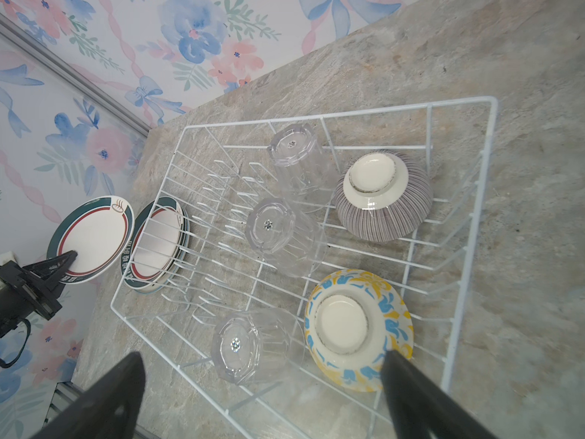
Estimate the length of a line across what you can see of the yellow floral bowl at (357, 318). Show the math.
Physical size ≈ 11.1 cm
Edge pixels: (320, 368), (394, 289)
Size in pixels = √((394 - 320)² + (368 - 289)²) = 108 px
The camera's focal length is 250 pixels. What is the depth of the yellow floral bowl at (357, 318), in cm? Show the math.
Depth = focal length × physical size / size in pixels = 250 × 11.1 / 108 = 25.7 cm
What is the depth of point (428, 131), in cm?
26.0
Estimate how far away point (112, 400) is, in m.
0.074
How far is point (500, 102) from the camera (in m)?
0.307
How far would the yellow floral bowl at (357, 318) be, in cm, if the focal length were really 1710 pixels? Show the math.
Depth = focal length × physical size / size in pixels = 1710 × 11.1 / 108 = 175.8 cm
